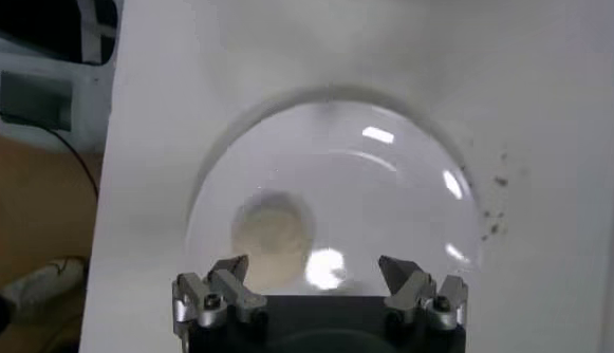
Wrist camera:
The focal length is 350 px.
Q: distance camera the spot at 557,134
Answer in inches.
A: It's roughly 16.1 inches from the lens.
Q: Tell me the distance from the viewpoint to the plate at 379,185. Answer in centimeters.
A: Its depth is about 38.5 centimeters.
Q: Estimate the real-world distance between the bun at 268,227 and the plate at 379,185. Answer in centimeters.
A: Around 13.0 centimeters.
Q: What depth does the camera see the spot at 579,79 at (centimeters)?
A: About 41.4 centimeters from the camera.
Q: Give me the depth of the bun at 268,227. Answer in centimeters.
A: Estimated at 37.2 centimeters.
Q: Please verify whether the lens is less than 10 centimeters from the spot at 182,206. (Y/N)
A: N.
